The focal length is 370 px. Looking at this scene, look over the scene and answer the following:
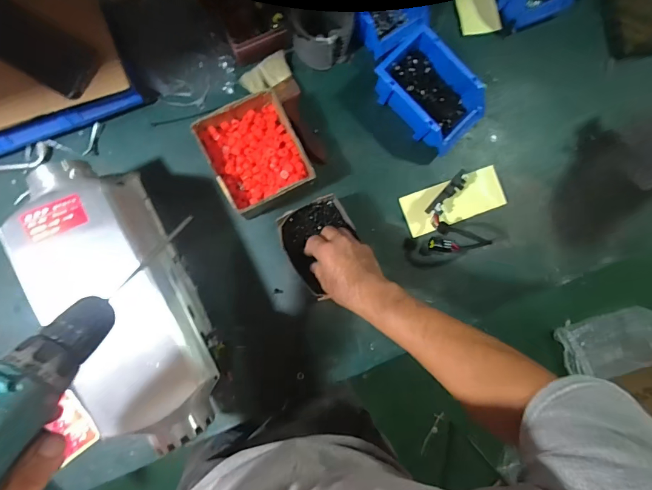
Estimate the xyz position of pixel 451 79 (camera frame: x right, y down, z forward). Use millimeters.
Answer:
(216, -286, 646)

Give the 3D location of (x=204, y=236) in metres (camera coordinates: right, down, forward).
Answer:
(-0.219, -0.015, 0.674)

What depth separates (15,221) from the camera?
0.432 metres

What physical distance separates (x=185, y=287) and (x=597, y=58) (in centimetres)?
87.7

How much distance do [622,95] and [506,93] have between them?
19.7 centimetres

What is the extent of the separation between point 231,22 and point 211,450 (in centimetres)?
76.9

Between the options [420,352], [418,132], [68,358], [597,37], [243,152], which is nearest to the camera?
[68,358]

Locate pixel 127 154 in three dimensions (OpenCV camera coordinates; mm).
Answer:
(-337, -153, 637)

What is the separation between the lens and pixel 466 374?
15.18 inches

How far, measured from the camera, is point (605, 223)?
0.713 meters

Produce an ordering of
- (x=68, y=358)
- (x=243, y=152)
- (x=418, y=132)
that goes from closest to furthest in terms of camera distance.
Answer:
(x=68, y=358)
(x=243, y=152)
(x=418, y=132)

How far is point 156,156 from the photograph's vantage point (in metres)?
0.643

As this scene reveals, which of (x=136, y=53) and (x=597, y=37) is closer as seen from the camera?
(x=136, y=53)

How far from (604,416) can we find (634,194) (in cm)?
60.3

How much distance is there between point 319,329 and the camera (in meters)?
0.654

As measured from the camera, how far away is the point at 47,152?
2.032 ft

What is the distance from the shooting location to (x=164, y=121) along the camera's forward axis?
631 millimetres

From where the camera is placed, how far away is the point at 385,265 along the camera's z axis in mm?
663

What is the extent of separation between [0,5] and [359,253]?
23.72 inches

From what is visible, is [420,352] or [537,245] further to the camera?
[537,245]

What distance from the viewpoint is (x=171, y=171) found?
649mm

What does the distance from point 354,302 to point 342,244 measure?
0.080 m

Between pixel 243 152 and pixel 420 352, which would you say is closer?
pixel 420 352
